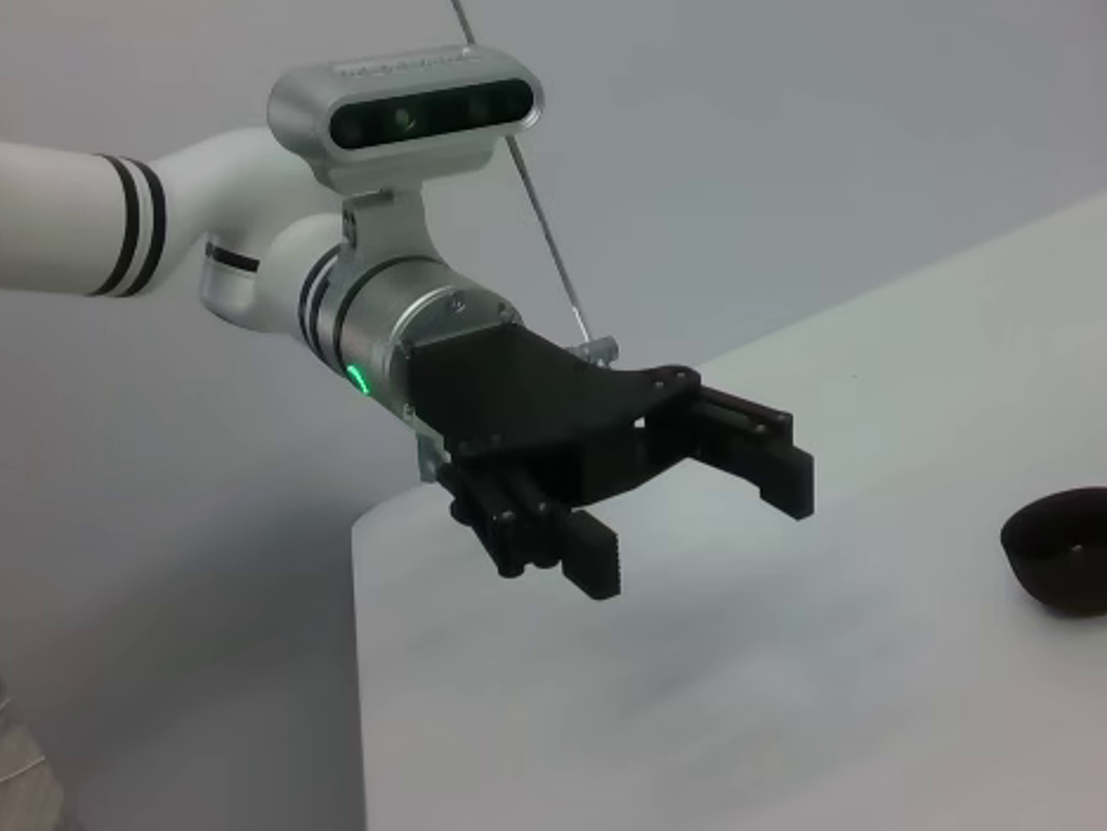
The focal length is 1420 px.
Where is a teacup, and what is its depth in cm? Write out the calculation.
Position in the image: (1079, 551)
Opposite edges: (1061, 491), (1102, 614)
Apparent size = √((1102 − 1061)² + (614 − 491)²) = 130 px
Actual size ≈ 4.8 cm
Depth = focal length × actual size ÷ apparent size = 1420 × 4.8 ÷ 130 = 52.4 cm
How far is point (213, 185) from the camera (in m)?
0.610
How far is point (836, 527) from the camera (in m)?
0.645
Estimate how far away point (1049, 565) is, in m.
0.510
